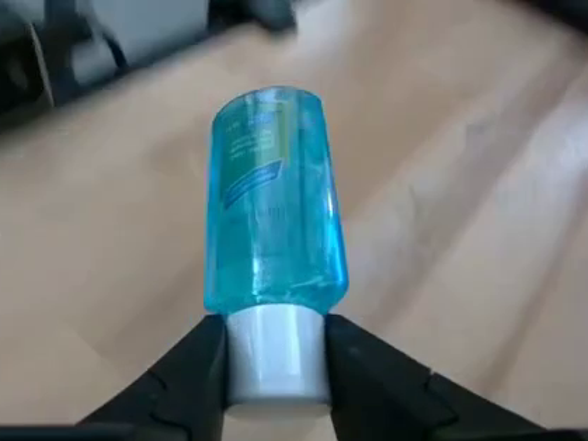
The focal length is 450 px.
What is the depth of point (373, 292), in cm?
20.1
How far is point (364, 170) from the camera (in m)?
0.246
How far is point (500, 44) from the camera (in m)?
0.361
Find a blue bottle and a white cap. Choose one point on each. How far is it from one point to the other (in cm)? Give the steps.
Blue bottle: pixel (274, 266), depth ≈ 10.3 cm
White cap: pixel (277, 339), depth ≈ 9.3 cm
Offset in the image plane ≈ 1.5 cm
Depth offset = 10.3 − 9.3 = 1.0 cm
Straight-line distance = √(offset in the image plane² + depth offset²) = √(1.5² + 1.0²) = 1.8 cm
